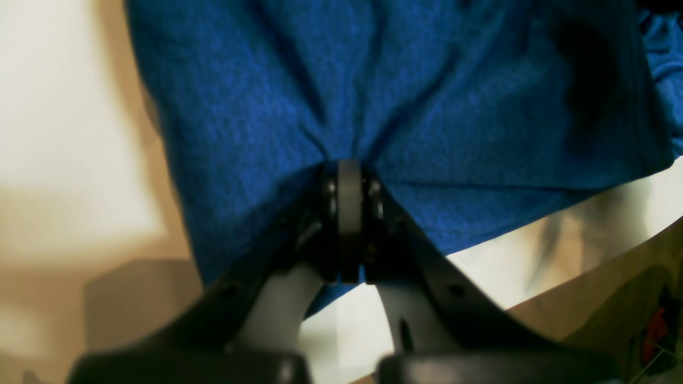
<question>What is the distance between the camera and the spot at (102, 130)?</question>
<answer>around 104 millimeters</answer>
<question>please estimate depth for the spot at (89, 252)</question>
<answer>around 104 millimeters</answer>
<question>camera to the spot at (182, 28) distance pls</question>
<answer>around 105 millimeters</answer>
